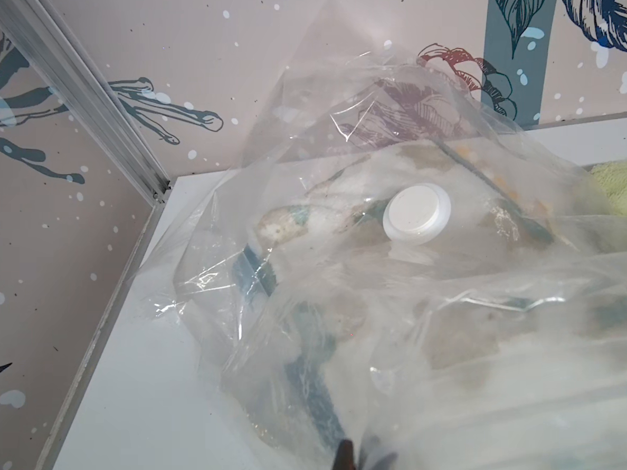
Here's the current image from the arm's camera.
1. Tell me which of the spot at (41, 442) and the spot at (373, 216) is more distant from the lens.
The spot at (41, 442)
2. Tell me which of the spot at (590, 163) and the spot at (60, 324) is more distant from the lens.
The spot at (60, 324)
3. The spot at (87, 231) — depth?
0.545 meters
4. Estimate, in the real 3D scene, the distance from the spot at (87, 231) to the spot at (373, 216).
0.431 meters
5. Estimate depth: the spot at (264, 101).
0.555 meters
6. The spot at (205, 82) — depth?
0.543 meters
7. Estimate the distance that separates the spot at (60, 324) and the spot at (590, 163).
0.702 meters
